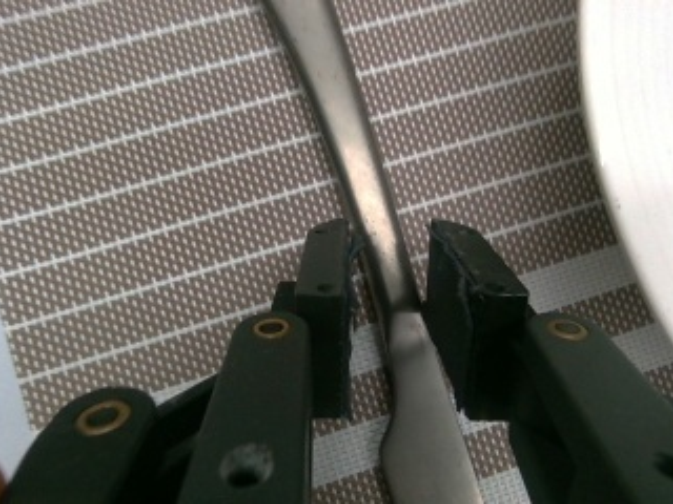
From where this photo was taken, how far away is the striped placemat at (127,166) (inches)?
4.6 in or so.
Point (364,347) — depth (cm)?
About 10.8 cm.
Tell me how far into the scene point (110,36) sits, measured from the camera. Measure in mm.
About 120 mm from the camera.
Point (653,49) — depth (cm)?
I'd estimate 9.1 cm.
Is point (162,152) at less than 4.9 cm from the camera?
No
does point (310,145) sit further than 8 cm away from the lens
Yes
